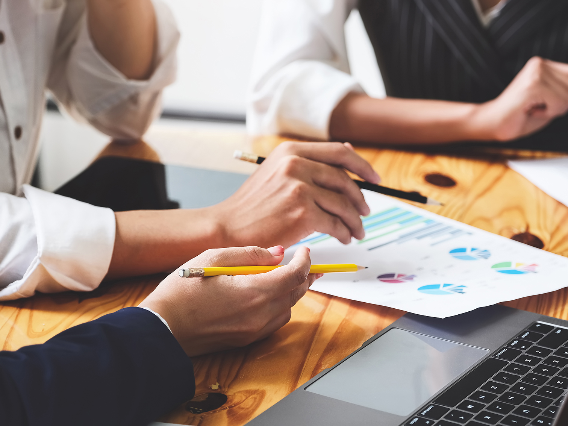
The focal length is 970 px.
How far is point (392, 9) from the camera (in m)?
1.31
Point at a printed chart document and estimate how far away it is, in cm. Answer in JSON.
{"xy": [436, 263], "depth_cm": 83.1}
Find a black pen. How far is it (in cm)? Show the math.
Pixel: (358, 183)
Endpoints: (234, 154), (443, 204)
Size in the image = sqrt((443 - 234)^2 + (204 - 154)^2) = 215 px
True size: about 20.0 cm
Depth = focal length * true size / size in the image = 970 * 20.0 / 215 = 90.2 cm
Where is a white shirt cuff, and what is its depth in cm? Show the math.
Pixel: (65, 245)
Endpoints: (28, 296), (91, 205)
Size in the image = sqrt((91 - 28)^2 + (296 - 205)^2) = 111 px
True size: about 9.1 cm
Depth = focal length * true size / size in the image = 970 * 9.1 / 111 = 79.5 cm
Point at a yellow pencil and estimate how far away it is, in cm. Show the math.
Pixel: (264, 269)
Endpoints: (177, 272), (367, 267)
Size in the image = sqrt((367 - 177)^2 + (272 - 267)^2) = 190 px
True size: about 14.1 cm
Depth = focal length * true size / size in the image = 970 * 14.1 / 190 = 72.0 cm
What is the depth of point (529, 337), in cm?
71.9
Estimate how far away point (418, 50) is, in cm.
132.0
